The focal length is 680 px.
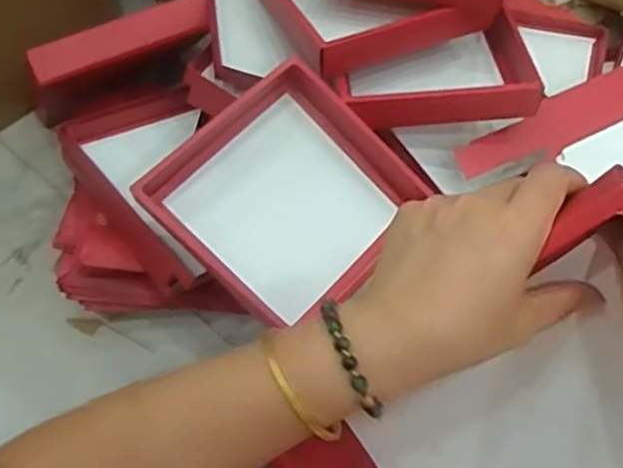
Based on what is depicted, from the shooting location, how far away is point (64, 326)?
105.0 cm

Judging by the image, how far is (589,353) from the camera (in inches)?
16.87

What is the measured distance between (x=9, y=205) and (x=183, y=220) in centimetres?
44.3

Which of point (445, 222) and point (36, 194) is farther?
point (36, 194)

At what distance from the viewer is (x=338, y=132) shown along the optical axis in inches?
37.39

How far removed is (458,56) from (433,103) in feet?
0.49

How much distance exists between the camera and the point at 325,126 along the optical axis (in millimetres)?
945

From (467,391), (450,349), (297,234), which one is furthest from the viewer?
(297,234)

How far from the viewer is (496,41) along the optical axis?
1082 millimetres

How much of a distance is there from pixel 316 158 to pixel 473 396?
0.56 m

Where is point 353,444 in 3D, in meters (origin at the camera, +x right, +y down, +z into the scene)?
(0.030, 0.149, 0.482)

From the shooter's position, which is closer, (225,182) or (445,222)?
(445,222)

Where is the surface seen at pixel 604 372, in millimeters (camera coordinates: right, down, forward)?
(185, 88, 428)

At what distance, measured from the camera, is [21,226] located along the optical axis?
1.10m

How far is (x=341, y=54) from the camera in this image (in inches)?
36.30

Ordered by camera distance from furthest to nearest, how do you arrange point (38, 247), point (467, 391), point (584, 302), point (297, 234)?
point (38, 247), point (297, 234), point (467, 391), point (584, 302)

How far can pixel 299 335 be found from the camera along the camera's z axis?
355 mm

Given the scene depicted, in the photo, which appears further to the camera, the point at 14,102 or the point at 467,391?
the point at 14,102

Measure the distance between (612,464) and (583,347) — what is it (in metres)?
0.08

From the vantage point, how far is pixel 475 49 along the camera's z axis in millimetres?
1071

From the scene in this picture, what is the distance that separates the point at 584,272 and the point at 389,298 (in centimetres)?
13.9

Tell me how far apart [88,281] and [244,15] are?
462mm

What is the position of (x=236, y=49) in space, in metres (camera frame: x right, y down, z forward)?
(-0.110, -0.269, 0.989)
